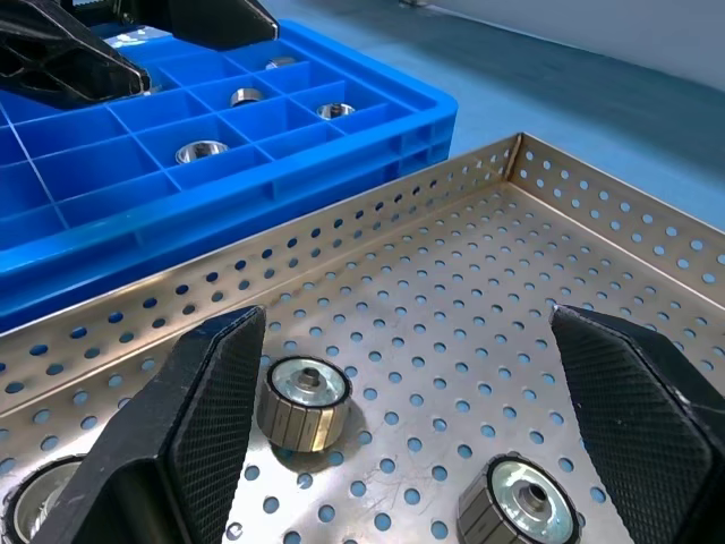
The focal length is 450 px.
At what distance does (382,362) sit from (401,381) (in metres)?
0.013

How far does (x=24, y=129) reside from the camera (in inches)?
10.97

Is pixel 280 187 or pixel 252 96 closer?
pixel 280 187

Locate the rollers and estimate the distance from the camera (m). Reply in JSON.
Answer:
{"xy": [304, 401], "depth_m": 0.165}

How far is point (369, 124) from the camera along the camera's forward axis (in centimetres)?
31.7

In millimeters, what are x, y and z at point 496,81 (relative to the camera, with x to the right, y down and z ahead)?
(150, -205, 475)

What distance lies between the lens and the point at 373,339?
22.0 centimetres

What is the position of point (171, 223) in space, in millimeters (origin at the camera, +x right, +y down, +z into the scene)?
(-85, -22, 201)

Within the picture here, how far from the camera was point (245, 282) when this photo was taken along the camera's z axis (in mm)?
229

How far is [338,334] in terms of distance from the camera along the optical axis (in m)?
0.221

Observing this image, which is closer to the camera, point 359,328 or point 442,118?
point 359,328

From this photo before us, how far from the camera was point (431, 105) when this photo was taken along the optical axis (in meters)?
0.300

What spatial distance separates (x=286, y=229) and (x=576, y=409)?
0.166 meters

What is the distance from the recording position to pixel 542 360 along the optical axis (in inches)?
8.46

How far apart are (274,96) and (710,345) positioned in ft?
1.067

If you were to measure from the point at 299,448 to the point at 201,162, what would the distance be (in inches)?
6.98

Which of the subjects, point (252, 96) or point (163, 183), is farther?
point (252, 96)

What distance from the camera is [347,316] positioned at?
229 millimetres
